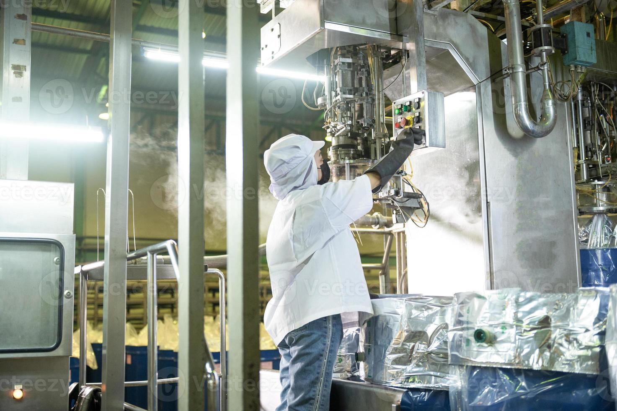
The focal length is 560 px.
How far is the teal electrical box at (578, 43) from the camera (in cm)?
334.2
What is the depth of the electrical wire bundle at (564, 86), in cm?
333.4
